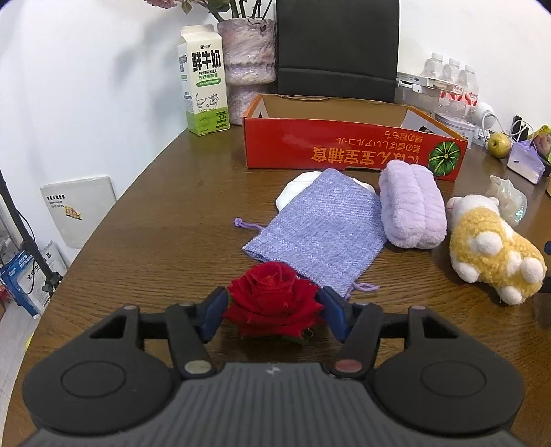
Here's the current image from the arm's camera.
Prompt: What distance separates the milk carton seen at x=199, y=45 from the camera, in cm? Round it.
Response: 37 cm

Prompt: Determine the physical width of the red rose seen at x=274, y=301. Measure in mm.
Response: 44 mm

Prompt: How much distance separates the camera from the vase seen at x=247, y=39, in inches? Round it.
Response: 16 in

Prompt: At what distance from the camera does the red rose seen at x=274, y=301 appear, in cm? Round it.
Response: 13 cm

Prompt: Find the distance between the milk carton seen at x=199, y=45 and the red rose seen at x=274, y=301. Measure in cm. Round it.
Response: 47 cm

